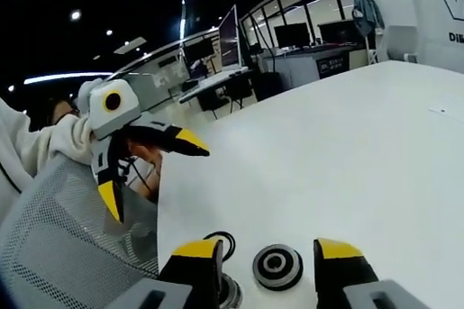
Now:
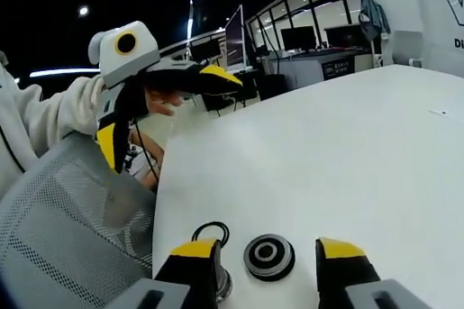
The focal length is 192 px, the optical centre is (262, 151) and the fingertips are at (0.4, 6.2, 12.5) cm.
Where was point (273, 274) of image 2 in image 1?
[282, 284]
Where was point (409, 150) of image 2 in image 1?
[410, 151]
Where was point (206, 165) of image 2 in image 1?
[206, 172]
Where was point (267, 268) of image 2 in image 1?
[276, 279]
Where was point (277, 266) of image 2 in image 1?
[286, 276]
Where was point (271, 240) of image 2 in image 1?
[279, 251]
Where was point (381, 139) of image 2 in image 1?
[382, 140]
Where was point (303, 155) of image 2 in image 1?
[303, 159]
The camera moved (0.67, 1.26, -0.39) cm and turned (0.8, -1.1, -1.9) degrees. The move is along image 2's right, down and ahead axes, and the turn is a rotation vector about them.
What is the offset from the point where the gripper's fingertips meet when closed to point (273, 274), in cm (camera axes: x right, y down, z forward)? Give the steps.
In image 1: (282, 284)
Lens distortion: too large to triangulate
Estimated depth ≈ 13.1 cm
Right of the camera ≈ 0.9 cm
Down from the camera ≈ 9.9 cm
From the fingertips = (right, down, depth) - fingertips = (0.9, 9.9, 13.1) - (0.4, 6.2, 12.5) = (0.5, 3.7, 0.6) cm
Between the fingers? no
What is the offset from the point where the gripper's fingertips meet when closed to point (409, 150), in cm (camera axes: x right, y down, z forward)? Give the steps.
In image 1: (410, 151)
Lens distortion: too large to triangulate
Estimated depth ≈ 22.5 cm
Right of the camera ≈ 21.9 cm
Down from the camera ≈ -0.1 cm
From the fingertips = (right, down, depth) - fingertips = (21.9, -0.1, 22.5) - (0.4, 6.2, 12.5) = (21.5, -6.3, 10.0) cm
Between the fingers? no
